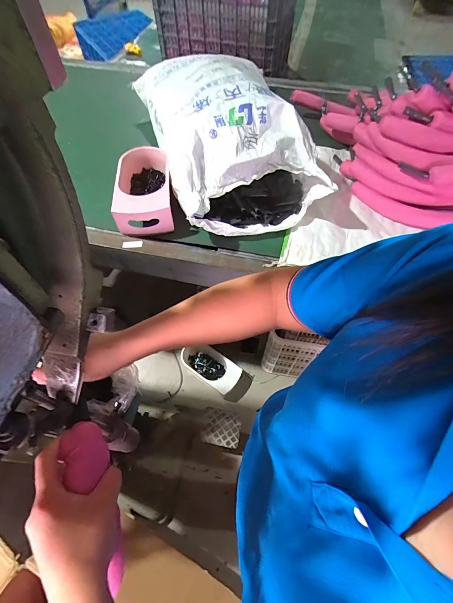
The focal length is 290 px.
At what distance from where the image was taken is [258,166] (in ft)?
2.40

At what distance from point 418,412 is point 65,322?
285mm

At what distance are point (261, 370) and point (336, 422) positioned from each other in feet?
4.14

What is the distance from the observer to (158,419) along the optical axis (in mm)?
1257

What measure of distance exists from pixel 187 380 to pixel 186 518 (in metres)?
0.54

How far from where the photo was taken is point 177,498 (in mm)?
1151

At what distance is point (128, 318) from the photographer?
1630 millimetres

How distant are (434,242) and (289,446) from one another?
0.668 ft

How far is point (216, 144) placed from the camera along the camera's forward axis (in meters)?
0.73

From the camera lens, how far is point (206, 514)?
44.80 inches

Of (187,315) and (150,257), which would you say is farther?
(150,257)

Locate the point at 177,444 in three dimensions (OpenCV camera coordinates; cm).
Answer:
(-21.0, 60.6, 123.2)

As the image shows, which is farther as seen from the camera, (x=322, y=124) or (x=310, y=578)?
(x=322, y=124)

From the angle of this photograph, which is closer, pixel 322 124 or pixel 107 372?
pixel 107 372

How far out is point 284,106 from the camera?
2.585 ft

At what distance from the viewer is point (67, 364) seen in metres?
0.30

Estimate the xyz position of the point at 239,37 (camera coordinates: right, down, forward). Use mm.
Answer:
(69, -1396, 1536)

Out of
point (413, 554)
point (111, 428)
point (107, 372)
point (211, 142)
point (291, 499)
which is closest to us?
point (413, 554)

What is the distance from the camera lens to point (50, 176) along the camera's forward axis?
206 mm

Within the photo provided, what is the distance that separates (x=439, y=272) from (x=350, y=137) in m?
1.11

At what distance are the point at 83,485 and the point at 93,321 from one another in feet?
0.53

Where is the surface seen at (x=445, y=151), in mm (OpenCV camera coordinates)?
(584, -402, 776)

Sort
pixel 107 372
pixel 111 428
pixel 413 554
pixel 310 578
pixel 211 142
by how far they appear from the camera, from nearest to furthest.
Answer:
pixel 413 554 → pixel 310 578 → pixel 107 372 → pixel 111 428 → pixel 211 142
